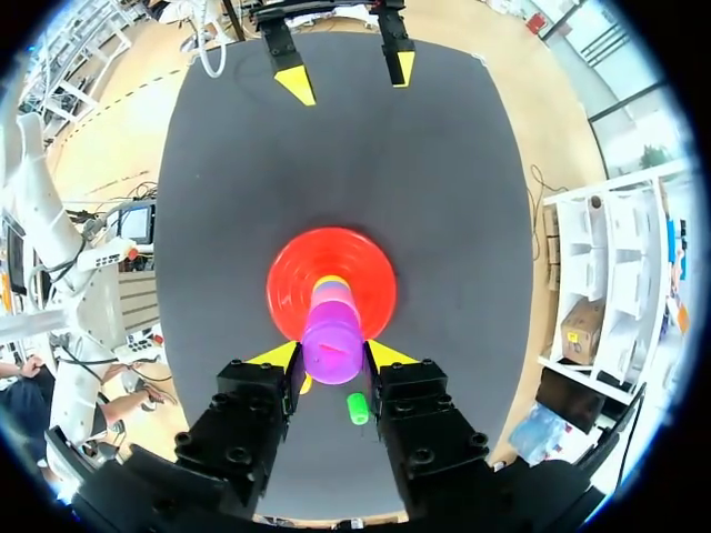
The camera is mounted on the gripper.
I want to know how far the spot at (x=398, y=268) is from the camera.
Approximately 33 centimetres.
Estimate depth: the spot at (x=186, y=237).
Close to 30 centimetres.
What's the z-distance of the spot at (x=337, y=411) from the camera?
About 32 centimetres.
